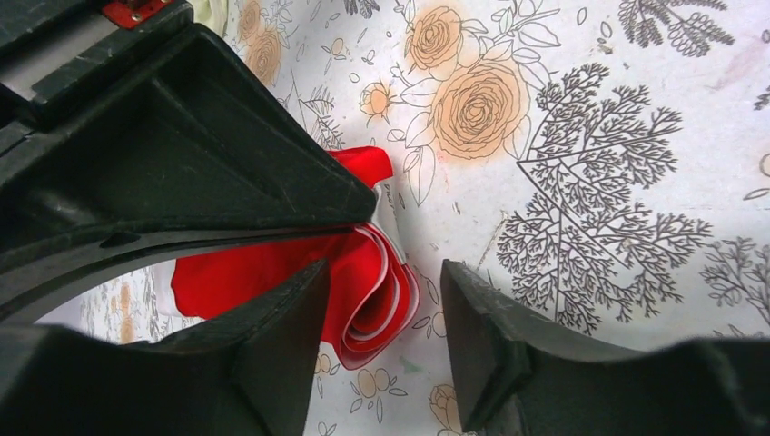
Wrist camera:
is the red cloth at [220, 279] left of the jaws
Yes
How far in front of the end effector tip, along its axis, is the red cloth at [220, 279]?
1.3 in
